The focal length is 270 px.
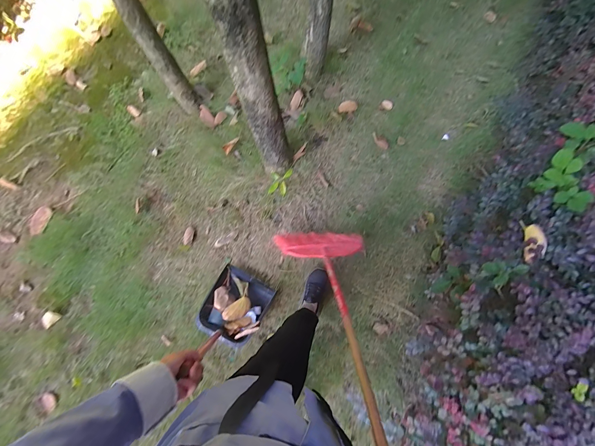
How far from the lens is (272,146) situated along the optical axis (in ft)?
3.438

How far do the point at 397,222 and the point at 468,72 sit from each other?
1147 mm

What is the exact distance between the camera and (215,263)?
3.949 ft

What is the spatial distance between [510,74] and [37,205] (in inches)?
109.73

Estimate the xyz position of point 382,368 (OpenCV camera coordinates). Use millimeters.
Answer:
(361, 621, 1136)

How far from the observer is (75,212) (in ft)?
4.136

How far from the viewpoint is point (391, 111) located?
146.8 centimetres

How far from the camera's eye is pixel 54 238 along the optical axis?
1.216 metres

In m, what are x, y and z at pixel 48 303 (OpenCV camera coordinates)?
(-1.100, 0.358, 1.177)

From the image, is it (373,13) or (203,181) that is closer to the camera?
(203,181)

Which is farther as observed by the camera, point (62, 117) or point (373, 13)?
point (373, 13)

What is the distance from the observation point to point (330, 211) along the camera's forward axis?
127.0 centimetres

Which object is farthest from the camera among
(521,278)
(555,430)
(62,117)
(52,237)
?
(62,117)

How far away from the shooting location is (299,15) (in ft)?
5.681

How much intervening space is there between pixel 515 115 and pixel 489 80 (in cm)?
47.5

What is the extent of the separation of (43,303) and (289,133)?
1.373 meters

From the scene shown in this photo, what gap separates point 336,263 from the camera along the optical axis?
1218 millimetres

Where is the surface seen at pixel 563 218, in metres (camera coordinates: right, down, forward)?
(0.892, -0.015, 0.891)

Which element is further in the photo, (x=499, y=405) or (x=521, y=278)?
(x=521, y=278)

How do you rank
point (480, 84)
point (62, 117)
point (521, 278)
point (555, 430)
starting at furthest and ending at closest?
point (480, 84)
point (62, 117)
point (521, 278)
point (555, 430)

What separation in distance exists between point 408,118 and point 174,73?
1193 millimetres

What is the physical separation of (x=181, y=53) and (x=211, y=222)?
1.110m

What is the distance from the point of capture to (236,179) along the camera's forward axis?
1.244 meters
